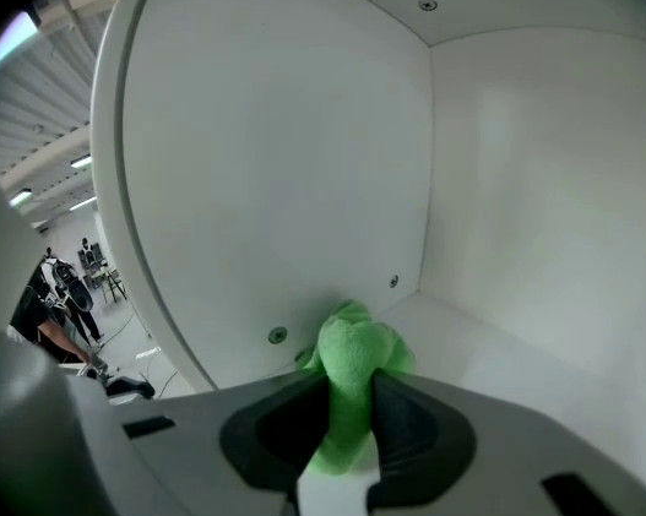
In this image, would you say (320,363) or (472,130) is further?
(472,130)

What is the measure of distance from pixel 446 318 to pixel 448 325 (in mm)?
13

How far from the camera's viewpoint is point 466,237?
6.42 inches

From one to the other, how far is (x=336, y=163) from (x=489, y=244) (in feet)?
0.54

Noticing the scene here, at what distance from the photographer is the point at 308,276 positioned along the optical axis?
12.8 cm

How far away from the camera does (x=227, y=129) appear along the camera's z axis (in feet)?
0.26

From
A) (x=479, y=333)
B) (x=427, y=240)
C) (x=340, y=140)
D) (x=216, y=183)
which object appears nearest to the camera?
(x=216, y=183)

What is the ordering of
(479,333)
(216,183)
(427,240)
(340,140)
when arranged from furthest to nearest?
(427,240)
(479,333)
(340,140)
(216,183)

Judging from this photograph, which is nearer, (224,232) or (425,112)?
(224,232)

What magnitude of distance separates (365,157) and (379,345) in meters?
0.13

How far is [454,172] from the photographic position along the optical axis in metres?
0.16

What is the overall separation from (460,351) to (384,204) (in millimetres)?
155

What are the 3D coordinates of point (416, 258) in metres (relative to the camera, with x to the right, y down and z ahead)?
(0.113, -0.002, 0.207)

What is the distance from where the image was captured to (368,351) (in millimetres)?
93

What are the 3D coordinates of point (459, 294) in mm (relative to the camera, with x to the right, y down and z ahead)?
(160, 41, 180)

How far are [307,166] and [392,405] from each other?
0.14 metres

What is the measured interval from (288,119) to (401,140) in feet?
0.34

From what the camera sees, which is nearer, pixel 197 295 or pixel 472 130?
pixel 197 295

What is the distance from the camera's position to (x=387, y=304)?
201 mm

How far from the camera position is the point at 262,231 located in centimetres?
10.3

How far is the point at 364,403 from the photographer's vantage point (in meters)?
0.08

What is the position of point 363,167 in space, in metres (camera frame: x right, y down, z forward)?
(0.028, -0.067, 0.128)

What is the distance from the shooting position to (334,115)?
10.3 cm
